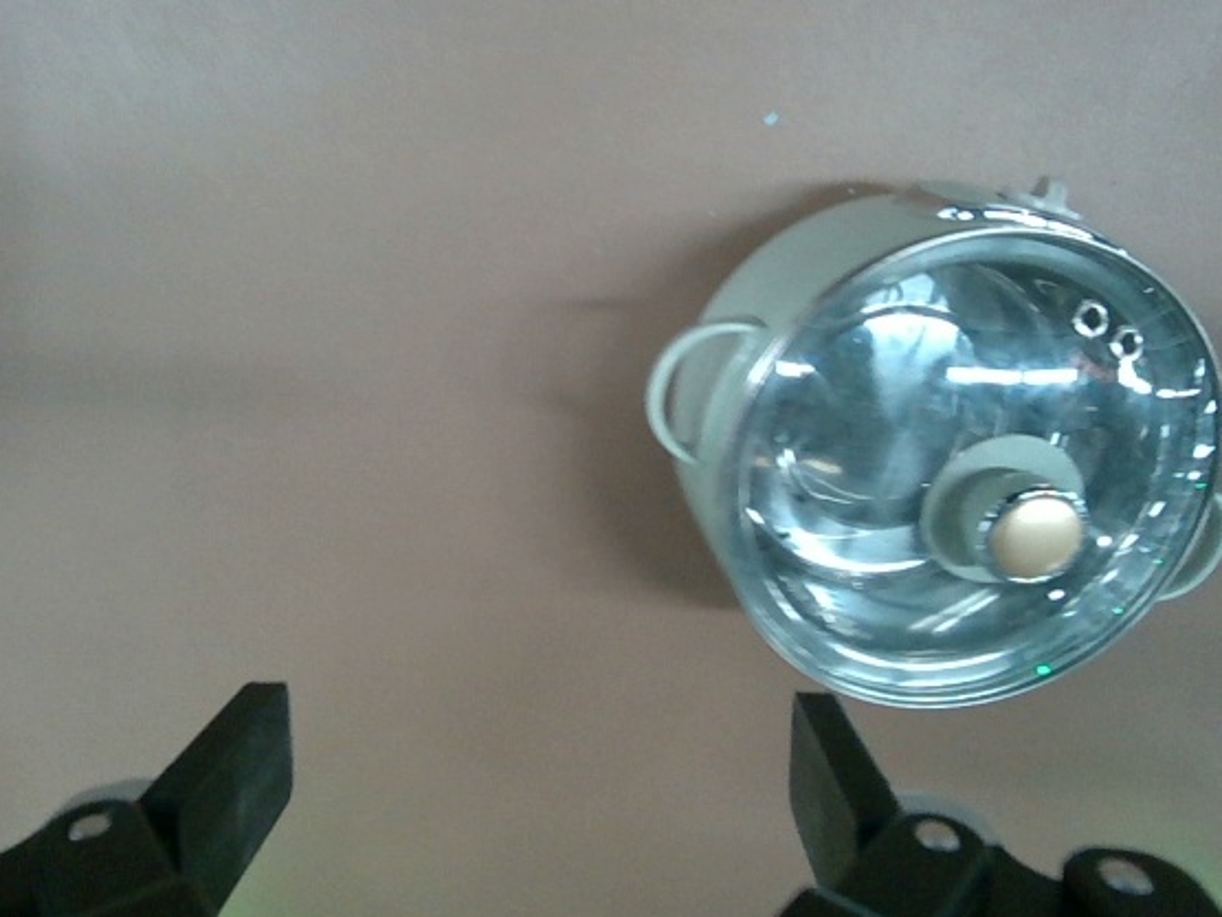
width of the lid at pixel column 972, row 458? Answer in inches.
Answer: about 9.1 in
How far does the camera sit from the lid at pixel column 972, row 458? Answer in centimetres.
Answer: about 35.5 cm
